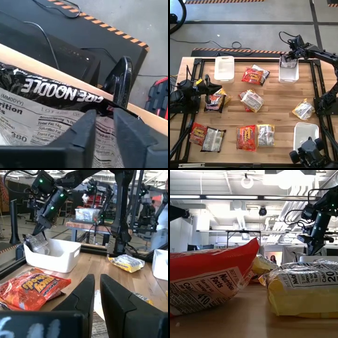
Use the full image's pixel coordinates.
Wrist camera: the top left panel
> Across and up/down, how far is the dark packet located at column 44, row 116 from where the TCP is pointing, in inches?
1.8 in left and 0.2 in down
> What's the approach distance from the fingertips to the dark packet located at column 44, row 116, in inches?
Around 0.2 in
